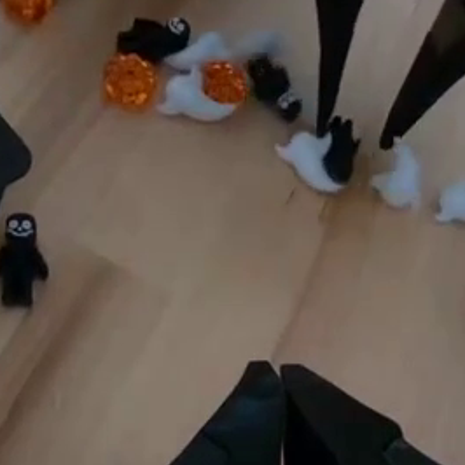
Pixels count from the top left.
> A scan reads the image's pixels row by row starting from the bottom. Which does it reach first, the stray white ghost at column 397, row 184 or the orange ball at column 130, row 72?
The stray white ghost.
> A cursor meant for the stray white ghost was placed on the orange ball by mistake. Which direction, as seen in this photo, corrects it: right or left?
Right.
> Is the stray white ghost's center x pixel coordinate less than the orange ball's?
No.
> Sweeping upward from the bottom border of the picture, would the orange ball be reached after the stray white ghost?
Yes.
